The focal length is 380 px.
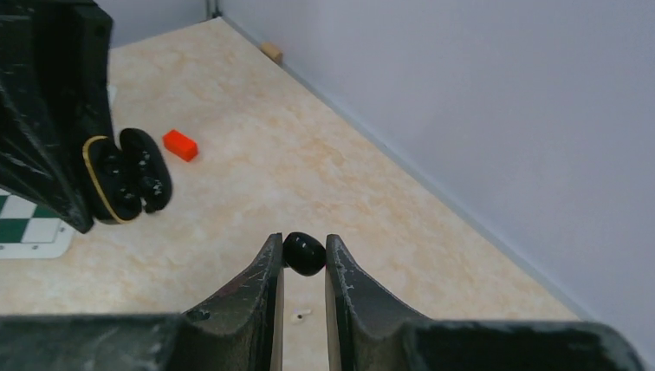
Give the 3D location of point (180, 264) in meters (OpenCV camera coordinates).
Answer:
(-0.194, 0.105, 0.487)

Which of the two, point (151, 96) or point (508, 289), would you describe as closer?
point (508, 289)

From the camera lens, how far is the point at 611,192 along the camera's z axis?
0.479 m

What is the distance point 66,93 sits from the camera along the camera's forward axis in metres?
0.223

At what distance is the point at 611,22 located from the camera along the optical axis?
40.0 cm

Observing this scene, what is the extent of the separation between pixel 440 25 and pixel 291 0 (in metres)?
0.318

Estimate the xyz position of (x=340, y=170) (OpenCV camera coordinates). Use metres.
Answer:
(0.021, -0.026, 0.640)

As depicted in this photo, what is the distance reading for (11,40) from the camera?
0.566 feet

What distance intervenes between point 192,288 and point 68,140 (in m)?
0.295

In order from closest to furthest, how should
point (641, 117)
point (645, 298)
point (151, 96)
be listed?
point (641, 117)
point (645, 298)
point (151, 96)

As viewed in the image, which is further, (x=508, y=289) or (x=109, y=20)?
(x=508, y=289)

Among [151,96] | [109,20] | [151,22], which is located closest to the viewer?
[109,20]

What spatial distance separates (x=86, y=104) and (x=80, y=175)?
4.4 cm

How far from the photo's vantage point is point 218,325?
6.5 centimetres

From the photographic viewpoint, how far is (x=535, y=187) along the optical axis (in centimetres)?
54.9

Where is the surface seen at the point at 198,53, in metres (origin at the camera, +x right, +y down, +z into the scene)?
(-0.262, -0.268, 0.755)

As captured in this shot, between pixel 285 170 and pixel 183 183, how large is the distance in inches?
6.32

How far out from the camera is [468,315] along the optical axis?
525 millimetres

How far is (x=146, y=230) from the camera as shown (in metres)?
0.506

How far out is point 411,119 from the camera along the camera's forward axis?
651 millimetres

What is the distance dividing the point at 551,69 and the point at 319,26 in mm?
403

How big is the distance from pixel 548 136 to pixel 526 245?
0.194m

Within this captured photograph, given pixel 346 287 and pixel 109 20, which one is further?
pixel 109 20
